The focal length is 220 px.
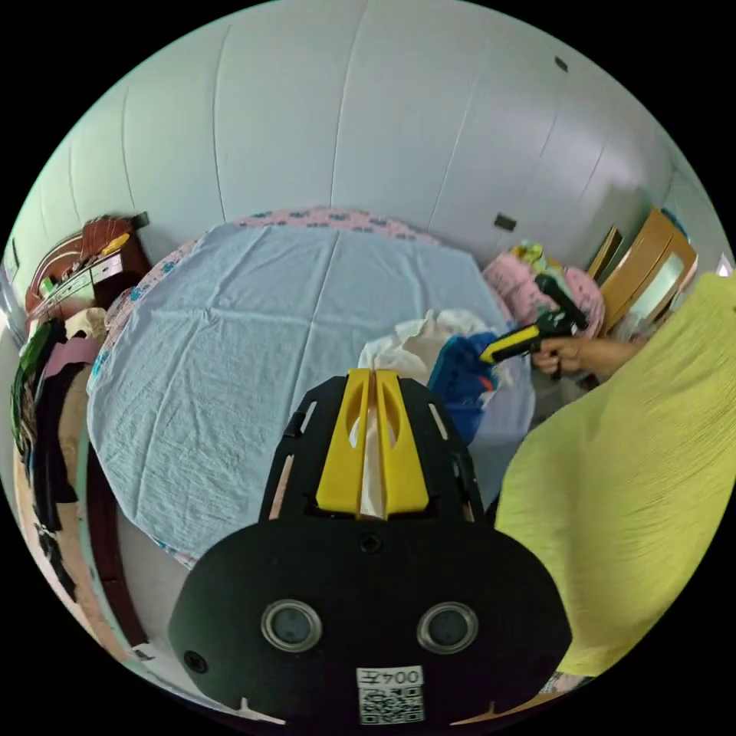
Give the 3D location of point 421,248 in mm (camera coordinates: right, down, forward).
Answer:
(219, -561, 846)

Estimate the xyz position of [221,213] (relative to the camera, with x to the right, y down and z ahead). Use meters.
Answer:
(-0.854, -0.924, 0.850)

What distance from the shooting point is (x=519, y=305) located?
1.166 meters

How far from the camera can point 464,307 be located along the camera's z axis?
26.21 inches

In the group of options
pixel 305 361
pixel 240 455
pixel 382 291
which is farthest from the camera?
pixel 382 291

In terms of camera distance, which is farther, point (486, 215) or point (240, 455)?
point (486, 215)

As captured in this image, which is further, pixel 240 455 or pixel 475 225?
pixel 475 225

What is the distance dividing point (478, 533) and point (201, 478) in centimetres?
45.7

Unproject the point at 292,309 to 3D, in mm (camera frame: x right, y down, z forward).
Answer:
(-211, -177, 542)

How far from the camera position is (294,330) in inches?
19.98

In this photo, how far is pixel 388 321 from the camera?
0.569 meters

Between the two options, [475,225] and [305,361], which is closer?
[305,361]

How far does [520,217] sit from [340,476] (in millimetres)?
1897

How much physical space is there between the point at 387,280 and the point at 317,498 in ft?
2.318

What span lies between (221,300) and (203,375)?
251 mm

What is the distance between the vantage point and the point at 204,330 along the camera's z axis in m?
0.463

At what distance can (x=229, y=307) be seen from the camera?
51.3 centimetres

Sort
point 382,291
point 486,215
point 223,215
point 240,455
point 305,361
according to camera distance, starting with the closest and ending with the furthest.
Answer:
point 240,455 < point 305,361 < point 382,291 < point 223,215 < point 486,215

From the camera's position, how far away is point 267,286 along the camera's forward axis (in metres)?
0.577

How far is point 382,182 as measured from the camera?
912mm

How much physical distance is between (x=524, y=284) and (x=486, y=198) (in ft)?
2.015

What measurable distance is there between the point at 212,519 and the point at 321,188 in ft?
4.625

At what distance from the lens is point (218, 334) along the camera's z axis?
465 mm
